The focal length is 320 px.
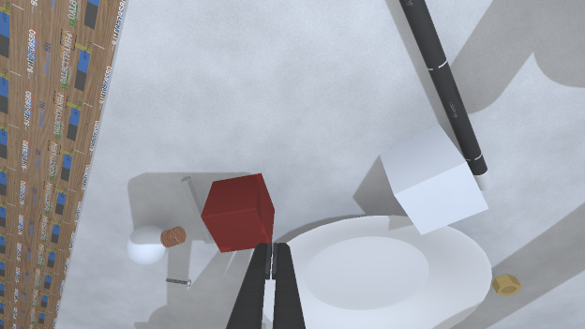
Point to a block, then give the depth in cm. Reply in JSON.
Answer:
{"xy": [432, 180], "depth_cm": 15.3}

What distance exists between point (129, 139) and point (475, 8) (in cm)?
19.0

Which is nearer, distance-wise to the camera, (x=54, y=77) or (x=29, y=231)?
(x=54, y=77)

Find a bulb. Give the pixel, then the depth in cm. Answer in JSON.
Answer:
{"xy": [152, 244], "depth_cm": 20.9}

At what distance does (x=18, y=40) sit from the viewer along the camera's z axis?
0.94 m

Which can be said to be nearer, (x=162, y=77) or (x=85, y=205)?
(x=162, y=77)

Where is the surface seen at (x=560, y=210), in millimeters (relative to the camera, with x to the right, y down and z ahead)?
(178, 31, 212)

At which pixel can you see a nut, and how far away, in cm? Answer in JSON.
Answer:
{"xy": [506, 285], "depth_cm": 24.9}

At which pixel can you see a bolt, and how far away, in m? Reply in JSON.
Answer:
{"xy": [179, 281], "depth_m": 0.264}

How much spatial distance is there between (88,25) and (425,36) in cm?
106.9

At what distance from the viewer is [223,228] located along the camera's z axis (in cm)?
18.1

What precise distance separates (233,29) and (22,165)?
1.49 meters

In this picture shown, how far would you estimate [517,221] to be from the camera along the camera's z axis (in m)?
0.22

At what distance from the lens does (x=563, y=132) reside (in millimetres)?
177

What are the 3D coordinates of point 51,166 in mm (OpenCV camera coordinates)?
(-938, 7, 1224)

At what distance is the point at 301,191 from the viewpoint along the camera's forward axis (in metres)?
0.21

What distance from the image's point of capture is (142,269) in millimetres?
260

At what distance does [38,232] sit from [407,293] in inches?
68.95

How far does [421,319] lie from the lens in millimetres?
272

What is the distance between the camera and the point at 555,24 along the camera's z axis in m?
0.14

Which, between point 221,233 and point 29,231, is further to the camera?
point 29,231

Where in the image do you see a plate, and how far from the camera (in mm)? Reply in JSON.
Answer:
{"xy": [384, 276], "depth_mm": 253}

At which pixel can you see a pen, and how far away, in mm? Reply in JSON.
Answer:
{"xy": [445, 84], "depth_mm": 153}
